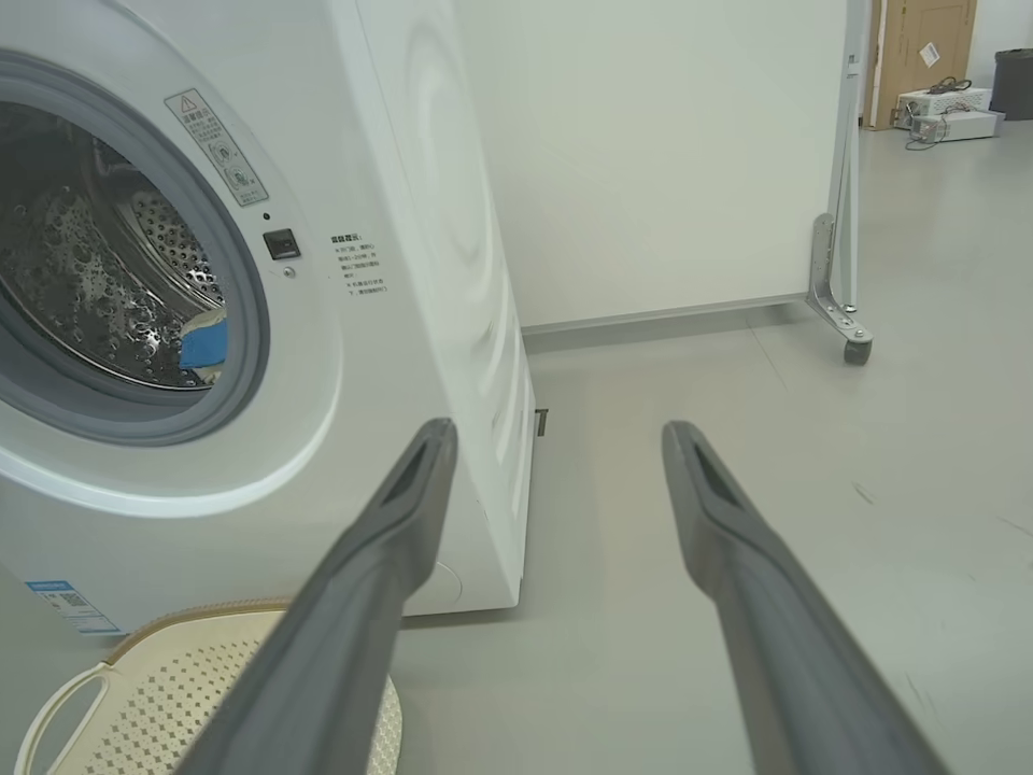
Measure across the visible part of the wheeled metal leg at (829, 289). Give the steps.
Physical size ≈ 24.9 cm
Endpoints: (813, 238), (854, 364)
Size in the image = √((854 - 813)² + (364 - 238)²) = 133 px
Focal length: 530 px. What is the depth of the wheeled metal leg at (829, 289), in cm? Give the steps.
Distance from the camera = focal length × physical size / size in the image = 530 × 24.9 / 133 = 99.2 cm
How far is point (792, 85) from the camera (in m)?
0.832
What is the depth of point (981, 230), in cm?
137.8
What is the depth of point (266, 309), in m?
0.425
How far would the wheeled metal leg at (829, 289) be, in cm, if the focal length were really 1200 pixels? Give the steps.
Distance from the camera = focal length × physical size / size in the image = 1200 × 24.9 / 133 = 224.7 cm
